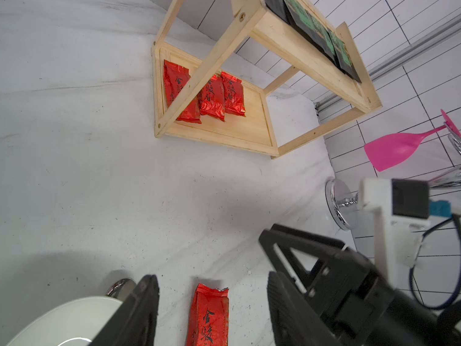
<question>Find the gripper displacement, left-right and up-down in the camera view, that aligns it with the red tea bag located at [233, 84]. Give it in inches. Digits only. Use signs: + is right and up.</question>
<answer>[2.2, 1.3]</answer>
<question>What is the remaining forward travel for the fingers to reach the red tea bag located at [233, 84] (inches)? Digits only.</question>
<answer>15.6</answer>
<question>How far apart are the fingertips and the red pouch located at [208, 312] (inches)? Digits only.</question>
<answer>8.5</answer>
